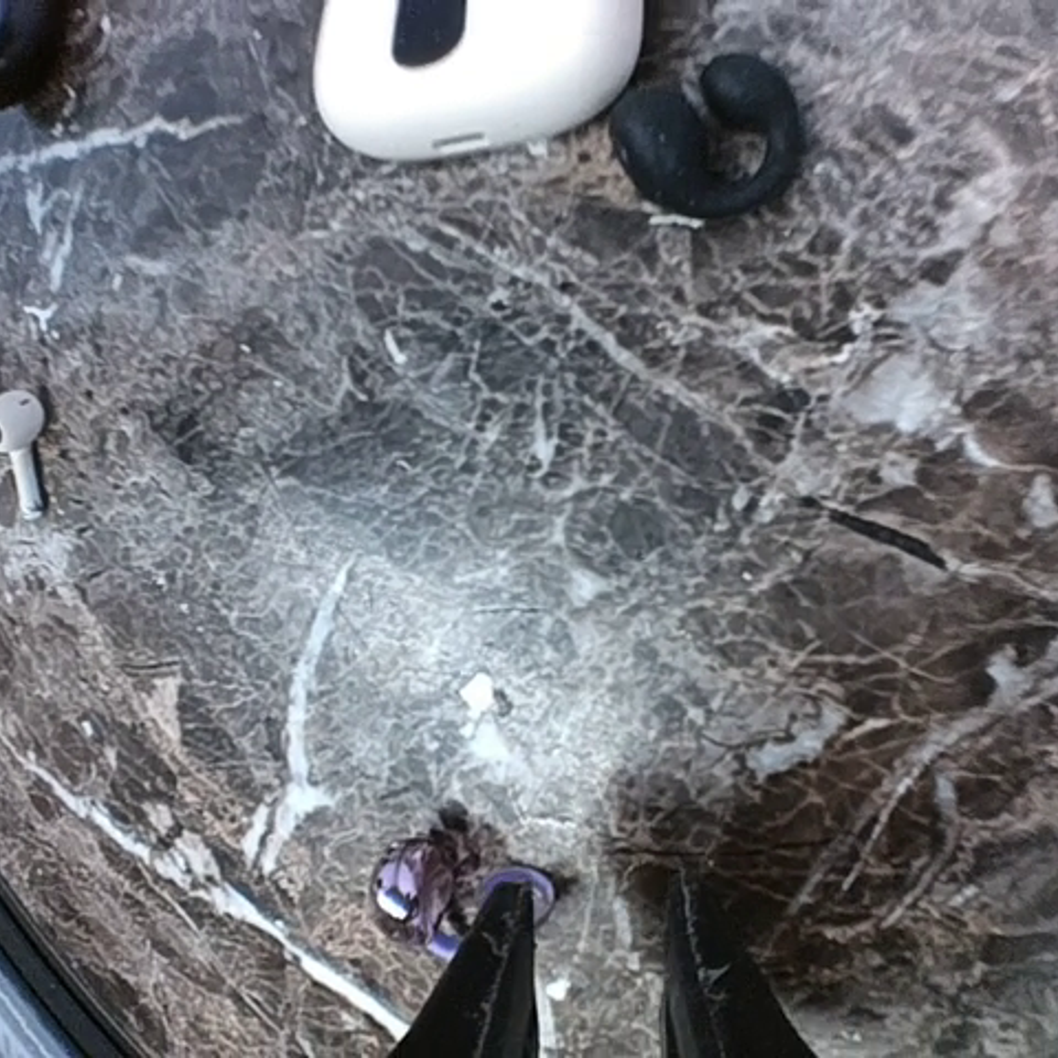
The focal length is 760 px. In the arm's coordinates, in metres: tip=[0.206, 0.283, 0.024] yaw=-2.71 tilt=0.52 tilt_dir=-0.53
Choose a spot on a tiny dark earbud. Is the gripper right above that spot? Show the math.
Tiny dark earbud: pixel (657, 131)
Spot straight below the gripper: (631, 865)
Gap right in the image: about 0.009 m
Gap up in the image: about 0.103 m
Image right, in the arm's axes = (cos(yaw), sin(yaw)) = (cos(-2.71), sin(-2.71)) = (-0.908, -0.418)
Image up, in the arm's axes = (-sin(yaw), cos(yaw)) = (0.418, -0.908)
Move = gap right * image right + gap up * image up = 0.009 * (-0.908, -0.418) + 0.103 * (0.418, -0.908) = (0.035, -0.097) m
Goal = tip + move = (0.206, 0.283) + (0.035, -0.097) = (0.241, 0.186) m
Length of the move = sqrt(0.035^2 + (-0.097)^2) = 0.103 m
Lined up (within 0.02 m)? 0.103 >= 0.02, so no
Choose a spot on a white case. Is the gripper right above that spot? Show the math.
White case: pixel (536, 67)
Spot straight below the gripper: (631, 865)
Gap right in the image: about -0.006 m
Gap up in the image: about 0.113 m
Image right, in the arm's axes = (cos(yaw), sin(yaw)) = (cos(-2.71), sin(-2.71)) = (-0.908, -0.418)
Image up, in the arm's axes = (-sin(yaw), cos(yaw)) = (0.418, -0.908)
Move = gap right * image right + gap up * image up = -0.006 * (-0.908, -0.418) + 0.113 * (0.418, -0.908) = (0.053, -0.100) m
Goal = tip + move = (0.206, 0.283) + (0.053, -0.100) = (0.259, 0.183) m
Length of the move = sqrt(0.053^2 + (-0.100)^2) = 0.113 m
Lined up (within 0.02 m)? 0.113 >= 0.02, so no
